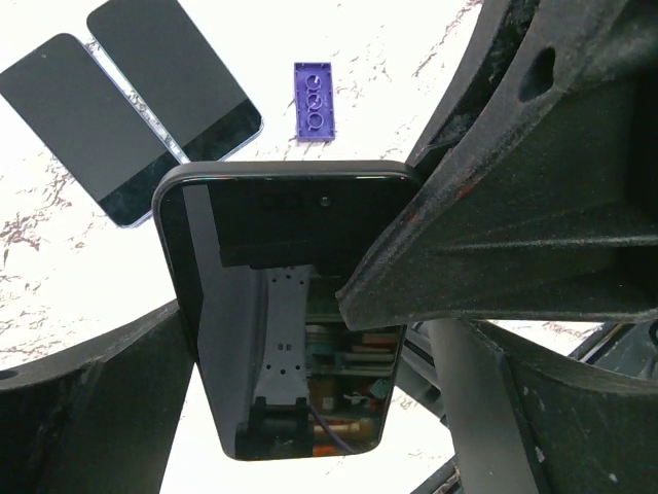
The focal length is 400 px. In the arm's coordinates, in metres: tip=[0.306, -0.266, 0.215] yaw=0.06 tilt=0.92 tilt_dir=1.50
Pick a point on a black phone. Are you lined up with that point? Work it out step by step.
Black phone: pixel (58, 90)
Where the gripper would land if lowered vertically: (314, 302)
Offset right in the picture ≈ -0.176 m
Offset up in the picture ≈ 0.147 m
Picture right, in the arm's axes = (cos(yaw), sin(yaw)) = (cos(0.06), sin(0.06)) = (0.998, 0.060)
Picture up, in the arm's axes = (-sin(yaw), cos(yaw)) = (-0.060, 0.998)
Move = offset right · picture right + offset up · picture up = -0.176 · (0.998, 0.060) + 0.147 · (-0.060, 0.998) = (-0.184, 0.136) m
Goal = tip + move = (0.306, -0.266) + (-0.184, 0.136) = (0.122, -0.130) m
Length of the move = √((-0.184)² + 0.136²) = 0.229 m
Lined up (within 0.02 m)? 0.229 ≥ 0.02, so no
